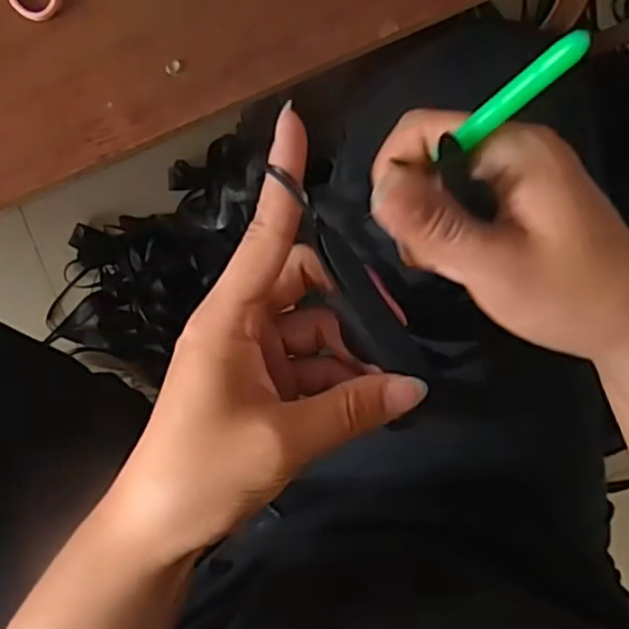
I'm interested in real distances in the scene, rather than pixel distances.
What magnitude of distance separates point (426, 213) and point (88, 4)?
27.0 centimetres

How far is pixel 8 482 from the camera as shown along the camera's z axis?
0.557m

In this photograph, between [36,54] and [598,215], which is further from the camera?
[36,54]

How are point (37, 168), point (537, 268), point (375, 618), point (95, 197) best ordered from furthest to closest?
point (95, 197), point (37, 168), point (375, 618), point (537, 268)

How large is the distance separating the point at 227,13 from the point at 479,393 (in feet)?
0.900

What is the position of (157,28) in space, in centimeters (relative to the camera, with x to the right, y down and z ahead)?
(-9.4, -17.1, 36.9)

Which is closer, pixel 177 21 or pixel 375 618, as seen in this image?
pixel 375 618

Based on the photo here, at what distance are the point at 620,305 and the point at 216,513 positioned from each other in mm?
158

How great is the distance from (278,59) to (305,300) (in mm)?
174

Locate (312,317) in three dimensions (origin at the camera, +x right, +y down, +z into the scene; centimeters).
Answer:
(-0.2, 0.1, 28.0)

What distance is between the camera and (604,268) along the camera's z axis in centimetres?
23.8

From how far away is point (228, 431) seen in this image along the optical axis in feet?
0.776

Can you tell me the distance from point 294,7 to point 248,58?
4.1 centimetres

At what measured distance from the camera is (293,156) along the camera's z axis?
24.3 centimetres

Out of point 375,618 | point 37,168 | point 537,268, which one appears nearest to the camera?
point 537,268

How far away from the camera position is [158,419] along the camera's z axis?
0.810ft

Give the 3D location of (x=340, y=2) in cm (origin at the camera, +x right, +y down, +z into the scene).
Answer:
(1.5, -18.5, 37.6)

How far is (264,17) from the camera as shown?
0.374m

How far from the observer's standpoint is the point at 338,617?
27.9cm

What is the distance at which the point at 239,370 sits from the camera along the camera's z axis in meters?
0.243

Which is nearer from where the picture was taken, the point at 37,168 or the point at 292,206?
the point at 292,206

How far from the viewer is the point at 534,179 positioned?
23.3 cm

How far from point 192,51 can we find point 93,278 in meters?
0.502
